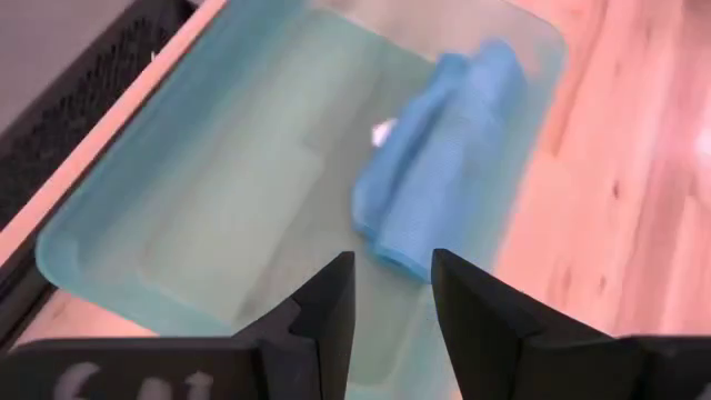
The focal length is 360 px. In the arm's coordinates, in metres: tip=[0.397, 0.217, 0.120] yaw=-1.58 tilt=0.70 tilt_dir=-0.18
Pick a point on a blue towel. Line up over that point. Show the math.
Blue towel: at (438, 150)
Where the gripper would land: (347, 299)
Gap right in the image ≈ 0.047 m
Gap up in the image ≈ 0.081 m
Image right, in the arm's axes = (cos(yaw), sin(yaw)) = (cos(-1.58), sin(-1.58)) = (-0.009, -1.000)
Image up, in the arm's axes = (-sin(yaw), cos(yaw)) = (1.000, -0.009)
Move = gap right × image right + gap up × image up = 0.047 × (-0.009, -1.000) + 0.081 × (1.000, -0.009) = (0.081, -0.048) m
Target = tip + move = (0.397, 0.217) + (0.081, -0.048) = (0.478, 0.169) m
Length of the move = √(0.081² + (-0.048)²) = 0.094 m
Lined up before the move (within 0.02 m)? 0.094 ≥ 0.02, so no
